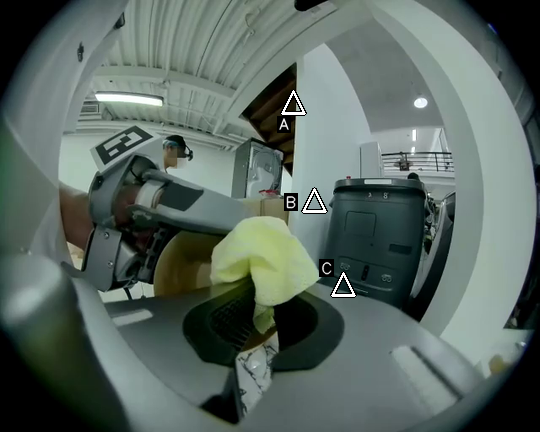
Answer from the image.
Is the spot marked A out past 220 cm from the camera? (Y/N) N
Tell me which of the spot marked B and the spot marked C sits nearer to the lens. The spot marked C
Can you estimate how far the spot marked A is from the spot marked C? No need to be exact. 213 cm
